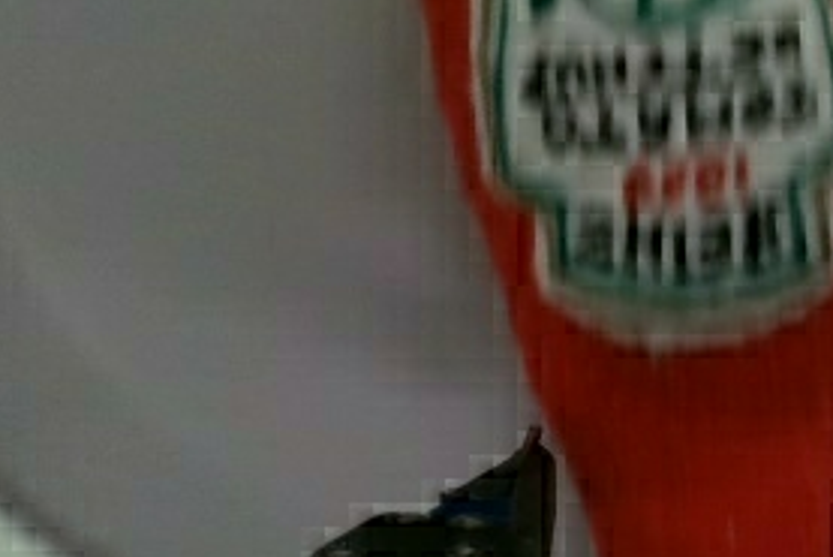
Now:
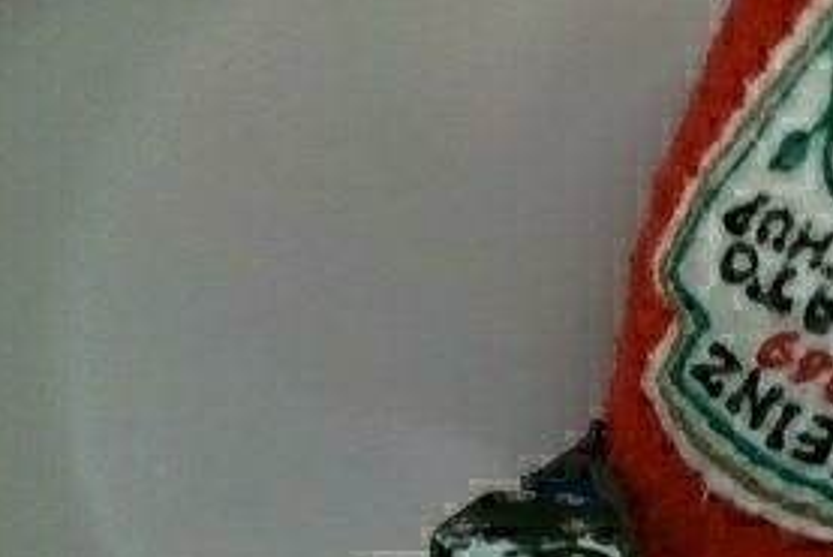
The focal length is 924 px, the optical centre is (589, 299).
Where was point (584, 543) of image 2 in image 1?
on the gripper
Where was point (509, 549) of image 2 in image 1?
moved
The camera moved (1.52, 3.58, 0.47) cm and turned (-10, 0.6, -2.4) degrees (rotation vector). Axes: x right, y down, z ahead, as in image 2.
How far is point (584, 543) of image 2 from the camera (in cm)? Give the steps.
In image 1: it moves with the camera, so can't triangulate
Estimated depth ≈ 11.4 cm
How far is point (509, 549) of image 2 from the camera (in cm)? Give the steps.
In image 1: it moved, so can't triangulate
Estimated depth ≈ 11.5 cm
